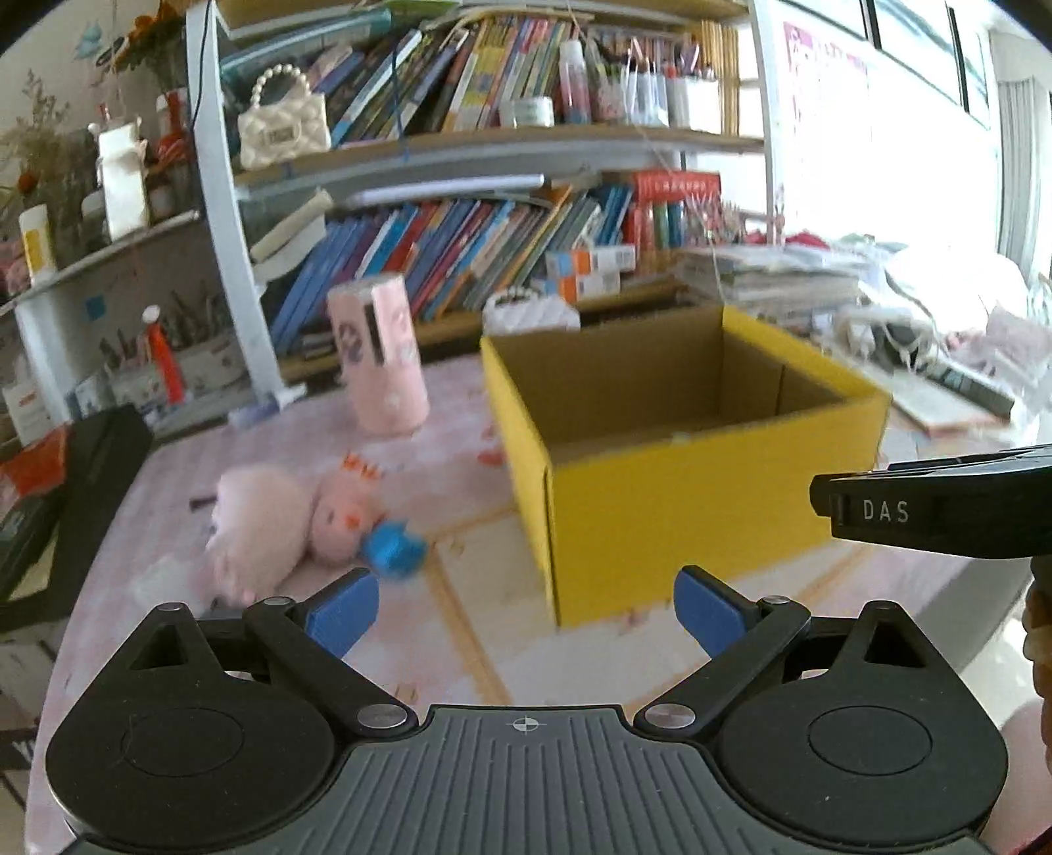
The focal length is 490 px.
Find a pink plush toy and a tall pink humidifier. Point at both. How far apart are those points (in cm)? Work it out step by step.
Pink plush toy: at (348, 512), depth ≈ 34.5 cm
Tall pink humidifier: at (370, 316), depth ≈ 44.7 cm
Offset in the image plane ≈ 17.8 cm
Depth offset = 44.7 − 34.5 = 10.2 cm
Distance = √(offset in the image plane² + depth offset²) = √(17.8² + 10.2²) = 20.5 cm
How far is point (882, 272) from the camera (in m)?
0.65
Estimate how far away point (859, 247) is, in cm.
118.6
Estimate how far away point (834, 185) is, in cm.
119.5
